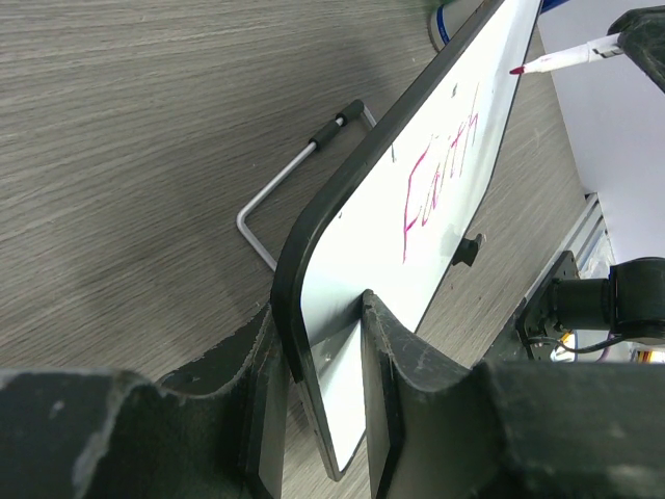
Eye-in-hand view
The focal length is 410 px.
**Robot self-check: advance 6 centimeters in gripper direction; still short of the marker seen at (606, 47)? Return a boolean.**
true

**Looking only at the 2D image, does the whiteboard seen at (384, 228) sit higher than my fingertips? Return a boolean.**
True.

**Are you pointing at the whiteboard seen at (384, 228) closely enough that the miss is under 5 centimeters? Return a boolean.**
true

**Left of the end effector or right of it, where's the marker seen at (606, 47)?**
Right, no doubt.

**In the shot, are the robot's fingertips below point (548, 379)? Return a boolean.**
False.

